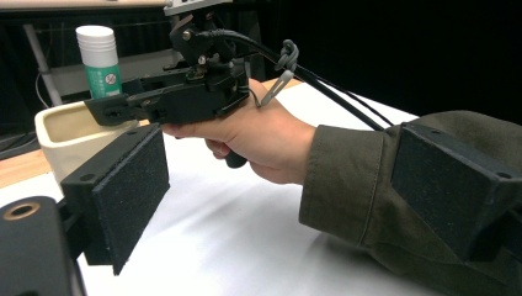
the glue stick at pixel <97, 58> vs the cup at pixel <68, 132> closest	the glue stick
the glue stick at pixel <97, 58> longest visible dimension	5.8 cm
